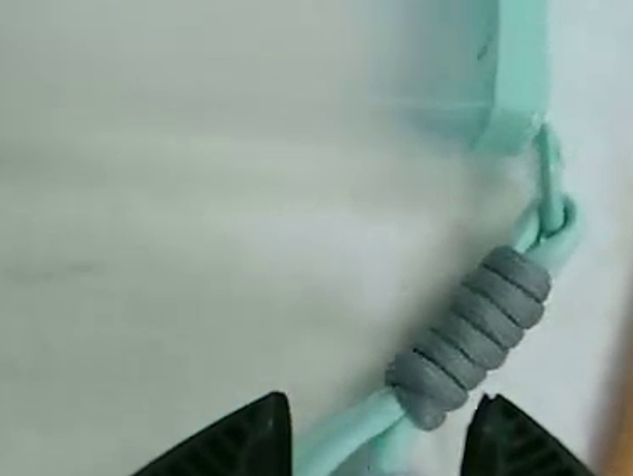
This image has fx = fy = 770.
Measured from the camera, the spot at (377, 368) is 0.16 m away.
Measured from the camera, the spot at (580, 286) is 0.17 m away.
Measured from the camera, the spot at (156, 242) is 0.16 m away.
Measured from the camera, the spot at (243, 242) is 0.16 m away.
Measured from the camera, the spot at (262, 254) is 0.16 m away.
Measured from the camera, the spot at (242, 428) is 0.12 m away.
